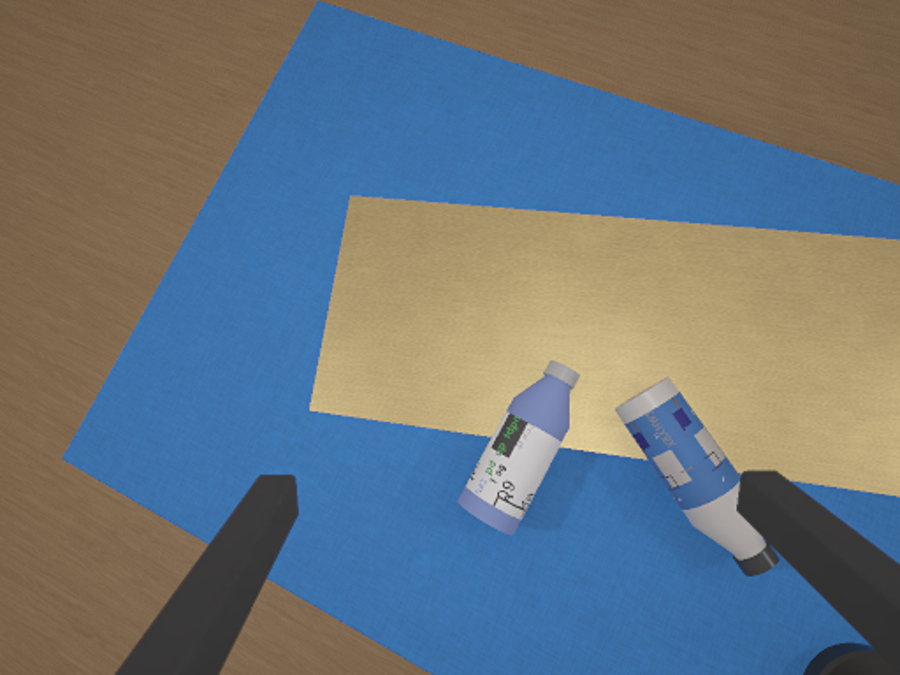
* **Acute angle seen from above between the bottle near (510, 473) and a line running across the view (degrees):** 60°
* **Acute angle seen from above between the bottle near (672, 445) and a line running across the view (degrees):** 59°
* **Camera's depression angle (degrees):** 77°
